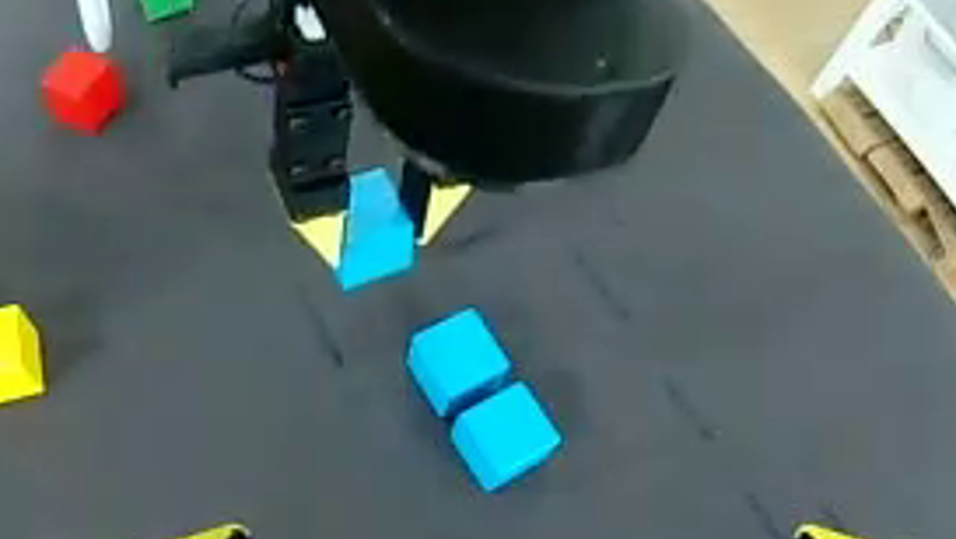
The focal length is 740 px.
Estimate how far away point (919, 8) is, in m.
1.37
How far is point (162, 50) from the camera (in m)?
0.37
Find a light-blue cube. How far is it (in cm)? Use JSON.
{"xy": [379, 236], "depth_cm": 27.1}
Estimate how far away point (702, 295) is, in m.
0.38
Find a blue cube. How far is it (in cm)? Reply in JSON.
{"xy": [506, 435], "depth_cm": 28.7}
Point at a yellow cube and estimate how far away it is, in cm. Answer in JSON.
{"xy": [1, 348], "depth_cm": 24.3}
